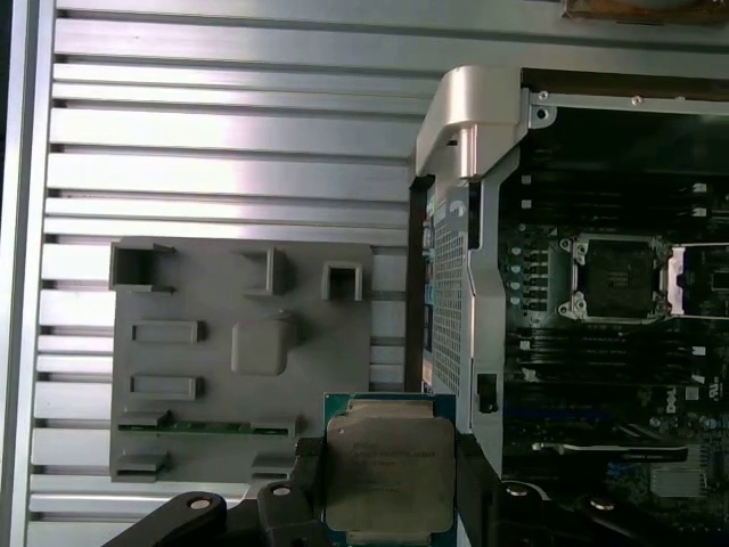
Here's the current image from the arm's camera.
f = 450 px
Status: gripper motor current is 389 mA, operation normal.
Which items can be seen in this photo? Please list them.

Processor, gripper, open Dell computer, grey holder tray, green memory module, ridged metal surface

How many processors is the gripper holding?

One

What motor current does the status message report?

389 mA

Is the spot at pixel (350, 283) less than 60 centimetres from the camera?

yes

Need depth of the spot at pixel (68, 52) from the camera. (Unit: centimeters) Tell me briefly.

About 39.7 centimetres.

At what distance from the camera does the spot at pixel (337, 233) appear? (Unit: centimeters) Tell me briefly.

Looks like 39.9 centimetres.

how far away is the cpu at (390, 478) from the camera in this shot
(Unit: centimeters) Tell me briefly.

Around 14.9 centimetres.

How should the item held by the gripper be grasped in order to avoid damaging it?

By its edges, without touching the contacts

